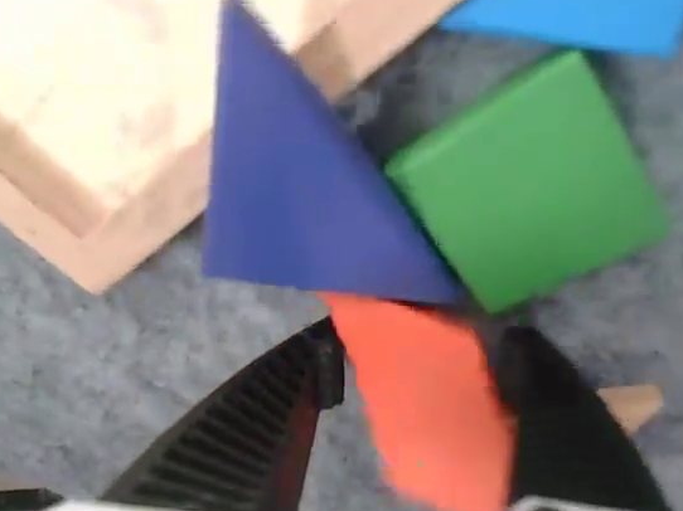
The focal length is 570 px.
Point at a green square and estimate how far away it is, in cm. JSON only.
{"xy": [527, 181], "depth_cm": 9.1}
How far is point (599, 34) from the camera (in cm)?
7.9
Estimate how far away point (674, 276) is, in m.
0.107
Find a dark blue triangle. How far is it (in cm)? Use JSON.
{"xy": [294, 195], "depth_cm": 7.4}
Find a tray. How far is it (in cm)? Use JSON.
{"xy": [149, 213], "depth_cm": 10.0}
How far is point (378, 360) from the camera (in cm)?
10.3
